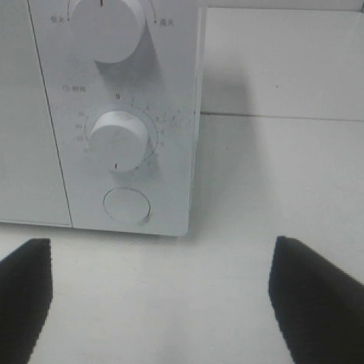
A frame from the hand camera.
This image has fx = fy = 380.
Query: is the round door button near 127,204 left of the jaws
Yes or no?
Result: yes
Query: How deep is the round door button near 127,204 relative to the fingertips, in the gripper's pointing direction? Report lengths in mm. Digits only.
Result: 156
